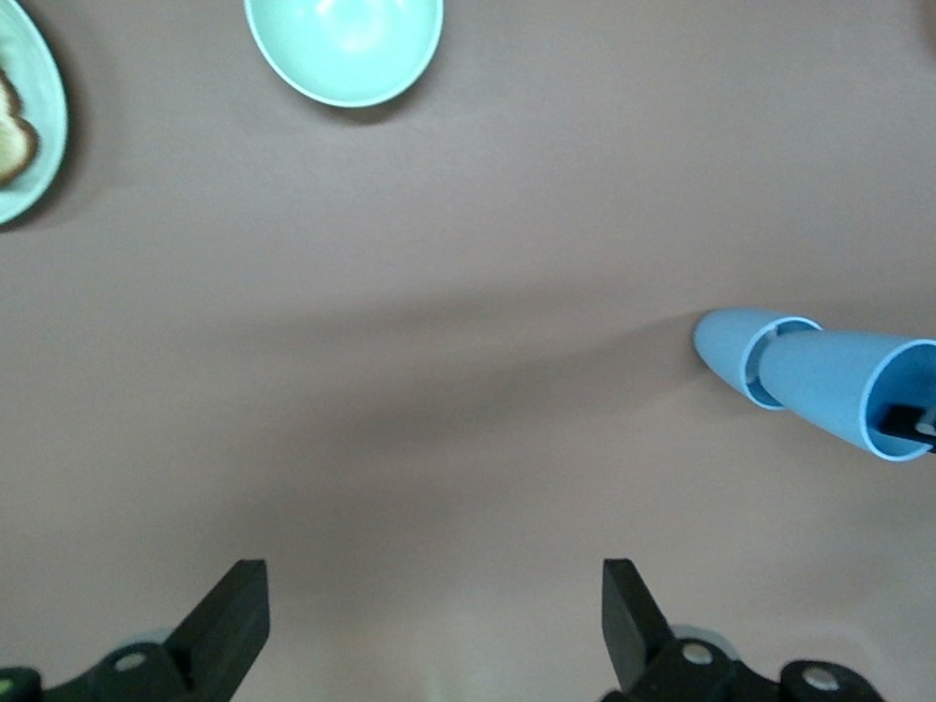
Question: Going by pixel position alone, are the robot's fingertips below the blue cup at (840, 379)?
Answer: Yes.

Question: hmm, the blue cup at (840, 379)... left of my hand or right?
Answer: Right.

